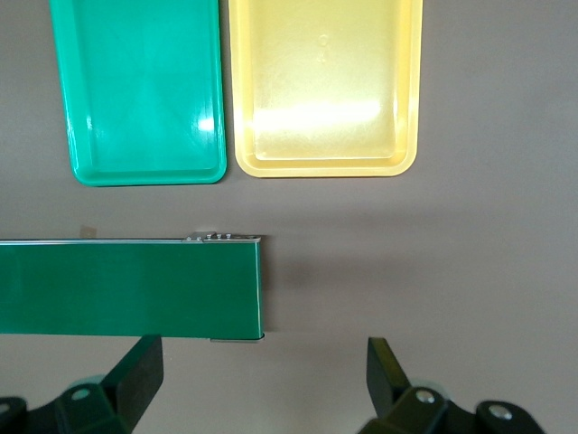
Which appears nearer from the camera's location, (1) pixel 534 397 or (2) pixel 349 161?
(2) pixel 349 161

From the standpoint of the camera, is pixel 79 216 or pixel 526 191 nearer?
pixel 526 191

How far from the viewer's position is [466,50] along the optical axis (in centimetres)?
49.6

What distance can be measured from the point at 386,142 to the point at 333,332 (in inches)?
12.60

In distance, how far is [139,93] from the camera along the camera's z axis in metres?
0.55

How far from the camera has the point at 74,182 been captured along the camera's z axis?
58.2 centimetres

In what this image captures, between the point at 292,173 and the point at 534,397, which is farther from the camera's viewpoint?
the point at 534,397

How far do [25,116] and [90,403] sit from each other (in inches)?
25.27

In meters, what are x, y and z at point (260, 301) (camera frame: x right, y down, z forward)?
(-0.046, 0.124, 0.524)

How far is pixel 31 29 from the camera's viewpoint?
21.47 inches

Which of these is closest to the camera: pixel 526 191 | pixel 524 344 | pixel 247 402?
pixel 526 191

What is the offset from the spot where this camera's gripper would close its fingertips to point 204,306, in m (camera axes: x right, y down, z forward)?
(-0.120, 0.073, 0.361)

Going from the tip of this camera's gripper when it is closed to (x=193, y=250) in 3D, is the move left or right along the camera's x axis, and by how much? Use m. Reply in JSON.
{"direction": "left", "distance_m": 0.132}

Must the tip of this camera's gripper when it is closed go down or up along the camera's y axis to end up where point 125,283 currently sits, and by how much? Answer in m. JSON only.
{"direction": "down", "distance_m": 0.039}

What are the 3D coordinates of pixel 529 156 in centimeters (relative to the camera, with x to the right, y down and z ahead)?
(35.3, -9.1, 51.3)

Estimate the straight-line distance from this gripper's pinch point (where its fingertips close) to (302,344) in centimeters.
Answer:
46.0

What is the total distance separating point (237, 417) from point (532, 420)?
2.099ft

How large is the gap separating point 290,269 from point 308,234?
6.6 cm

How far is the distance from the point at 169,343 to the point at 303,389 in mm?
251

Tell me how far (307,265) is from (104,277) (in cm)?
31.4

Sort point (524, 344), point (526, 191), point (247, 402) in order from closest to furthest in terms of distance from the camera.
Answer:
point (526, 191) < point (524, 344) < point (247, 402)

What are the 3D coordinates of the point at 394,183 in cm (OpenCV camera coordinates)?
(15.8, -5.3, 53.7)

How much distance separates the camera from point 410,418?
94 mm

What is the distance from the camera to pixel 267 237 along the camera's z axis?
56.9cm

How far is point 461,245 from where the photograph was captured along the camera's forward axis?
0.54 m

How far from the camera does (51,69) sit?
0.55 metres

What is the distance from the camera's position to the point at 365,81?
516mm
